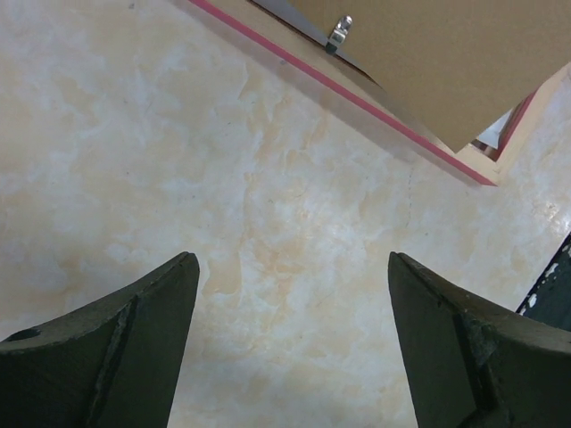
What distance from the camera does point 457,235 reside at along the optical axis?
0.322 meters

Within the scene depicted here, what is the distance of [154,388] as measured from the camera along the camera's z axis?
104mm

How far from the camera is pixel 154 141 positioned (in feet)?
0.908

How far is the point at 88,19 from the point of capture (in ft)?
0.850

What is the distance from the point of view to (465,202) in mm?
318

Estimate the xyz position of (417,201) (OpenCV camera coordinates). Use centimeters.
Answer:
(10.8, -1.1, 31.2)

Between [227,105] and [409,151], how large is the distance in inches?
5.73

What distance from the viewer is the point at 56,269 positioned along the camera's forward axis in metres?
0.280

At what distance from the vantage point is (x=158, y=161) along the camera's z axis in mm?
279

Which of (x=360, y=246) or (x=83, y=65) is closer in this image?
(x=83, y=65)

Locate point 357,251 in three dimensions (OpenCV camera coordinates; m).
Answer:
(0.058, 0.030, 0.311)

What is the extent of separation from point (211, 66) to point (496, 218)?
0.861 ft

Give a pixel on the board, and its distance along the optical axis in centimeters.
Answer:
(461, 53), 21.9 centimeters

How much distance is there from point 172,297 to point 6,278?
228 millimetres

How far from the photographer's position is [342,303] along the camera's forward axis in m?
0.316

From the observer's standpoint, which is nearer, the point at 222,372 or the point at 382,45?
the point at 382,45

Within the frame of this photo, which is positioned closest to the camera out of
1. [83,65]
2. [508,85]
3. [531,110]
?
[508,85]

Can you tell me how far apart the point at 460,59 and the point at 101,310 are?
22.6cm
